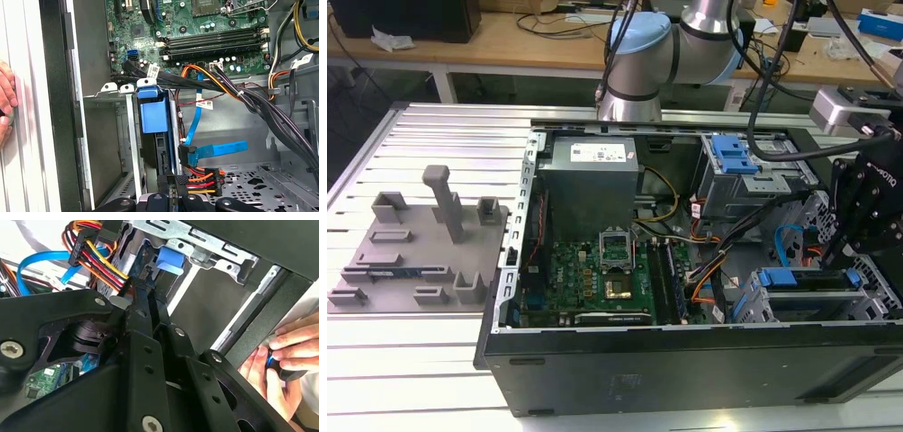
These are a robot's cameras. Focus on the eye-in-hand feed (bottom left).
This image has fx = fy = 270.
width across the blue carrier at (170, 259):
1.7 centimeters
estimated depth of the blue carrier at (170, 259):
15.9 centimeters
